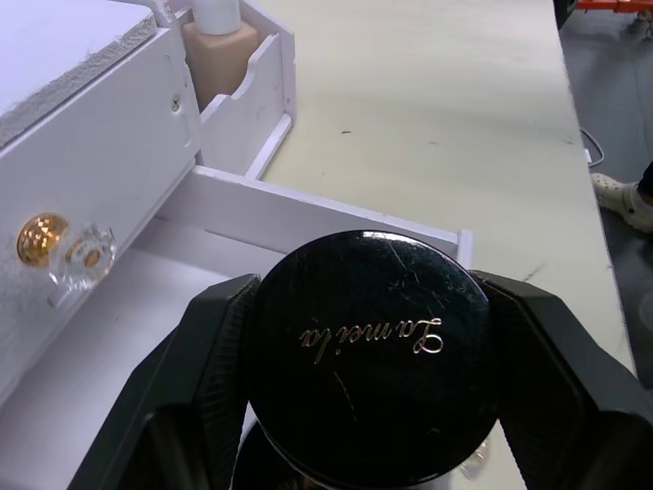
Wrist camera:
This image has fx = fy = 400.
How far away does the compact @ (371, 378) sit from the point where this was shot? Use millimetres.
70
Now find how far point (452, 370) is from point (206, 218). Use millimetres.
144
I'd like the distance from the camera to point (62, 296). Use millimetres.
108
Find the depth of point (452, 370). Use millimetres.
71
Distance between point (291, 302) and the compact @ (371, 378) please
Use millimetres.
20
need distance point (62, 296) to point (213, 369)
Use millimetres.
71
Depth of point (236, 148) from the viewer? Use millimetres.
213
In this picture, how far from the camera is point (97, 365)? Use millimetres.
150
